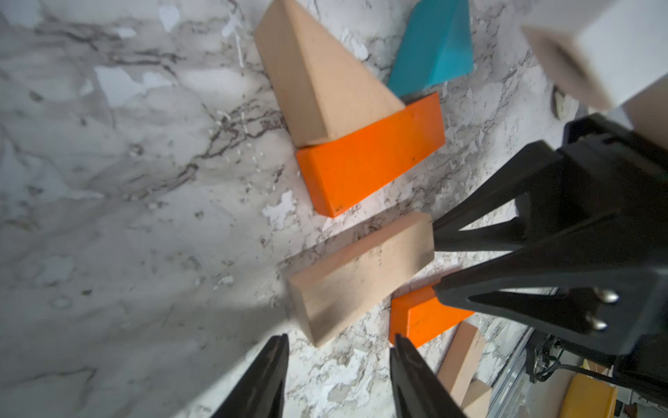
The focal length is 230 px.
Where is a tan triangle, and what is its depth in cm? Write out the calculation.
Position in the image: (332, 98)
Endpoints: (255, 34), (356, 130)
Size in pixels = √((356 − 255)² + (130 − 34)²) = 139 px
Real size ≈ 4.8 cm
Depth = focal length × real size / size in pixels = 230 × 4.8 / 139 = 7.9 cm
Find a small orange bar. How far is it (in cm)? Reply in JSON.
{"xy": [346, 167], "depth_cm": 10.1}
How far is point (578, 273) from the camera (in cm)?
8.4
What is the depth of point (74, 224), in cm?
6.7
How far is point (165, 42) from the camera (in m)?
0.073
